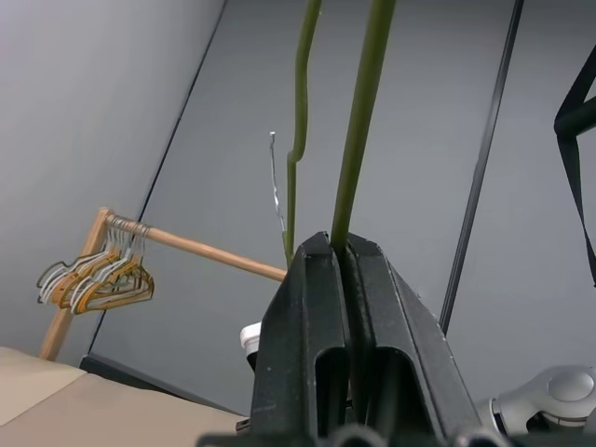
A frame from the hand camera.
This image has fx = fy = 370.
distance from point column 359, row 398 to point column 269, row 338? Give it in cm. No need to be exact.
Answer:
About 2 cm.
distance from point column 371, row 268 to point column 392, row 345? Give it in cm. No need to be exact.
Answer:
About 2 cm.
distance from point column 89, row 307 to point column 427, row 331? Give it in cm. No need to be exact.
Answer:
About 74 cm.
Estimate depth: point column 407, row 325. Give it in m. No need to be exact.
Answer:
About 0.07 m.
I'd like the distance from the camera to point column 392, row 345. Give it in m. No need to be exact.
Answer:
About 0.06 m.
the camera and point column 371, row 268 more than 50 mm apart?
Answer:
Yes.
